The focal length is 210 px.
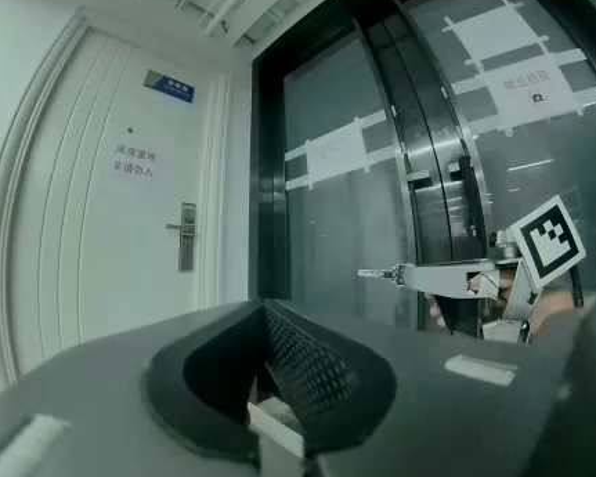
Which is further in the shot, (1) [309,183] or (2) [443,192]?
(1) [309,183]

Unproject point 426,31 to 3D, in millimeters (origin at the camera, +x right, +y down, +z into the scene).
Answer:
(641, -885, 598)

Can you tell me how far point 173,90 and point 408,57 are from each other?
118.7 centimetres

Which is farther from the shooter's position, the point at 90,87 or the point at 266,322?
the point at 90,87

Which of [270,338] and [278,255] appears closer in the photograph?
[270,338]

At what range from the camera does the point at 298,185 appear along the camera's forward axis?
1.04 meters

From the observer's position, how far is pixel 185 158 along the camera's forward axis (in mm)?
872

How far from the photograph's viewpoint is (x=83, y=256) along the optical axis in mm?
556

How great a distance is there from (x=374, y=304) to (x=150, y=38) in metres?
1.73

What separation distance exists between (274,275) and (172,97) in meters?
1.10

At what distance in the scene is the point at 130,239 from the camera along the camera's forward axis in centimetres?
69.7

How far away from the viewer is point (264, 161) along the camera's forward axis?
1.12 meters

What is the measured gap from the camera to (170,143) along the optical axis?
2.653 ft

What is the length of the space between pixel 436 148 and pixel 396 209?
0.27 meters

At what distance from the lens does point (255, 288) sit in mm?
1060

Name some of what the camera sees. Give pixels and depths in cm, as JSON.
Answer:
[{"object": "lock", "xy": [187, 238], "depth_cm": 88.4}]

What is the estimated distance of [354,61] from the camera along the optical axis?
839 millimetres

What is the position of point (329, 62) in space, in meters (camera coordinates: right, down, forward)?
(0.218, -0.970, 0.923)
